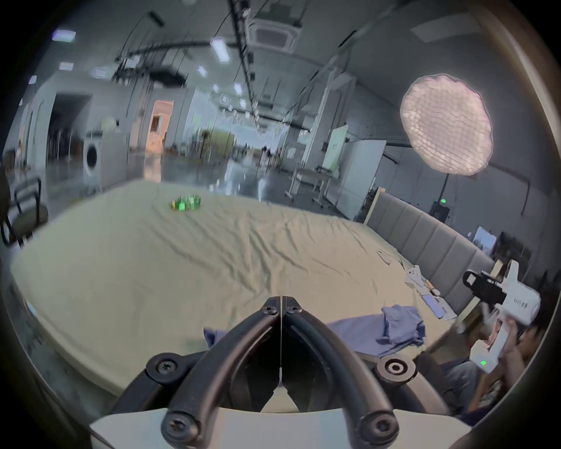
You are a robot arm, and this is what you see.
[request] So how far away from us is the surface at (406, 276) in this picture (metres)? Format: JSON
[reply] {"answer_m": 0.74}
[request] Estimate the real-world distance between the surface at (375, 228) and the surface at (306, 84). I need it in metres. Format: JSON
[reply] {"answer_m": 7.45}
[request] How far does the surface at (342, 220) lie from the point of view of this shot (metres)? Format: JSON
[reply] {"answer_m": 1.33}
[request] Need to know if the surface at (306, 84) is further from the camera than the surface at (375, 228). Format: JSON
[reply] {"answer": true}
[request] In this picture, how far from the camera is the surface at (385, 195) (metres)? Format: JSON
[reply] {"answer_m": 1.25}
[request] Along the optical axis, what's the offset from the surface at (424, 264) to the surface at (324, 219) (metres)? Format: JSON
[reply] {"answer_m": 0.42}
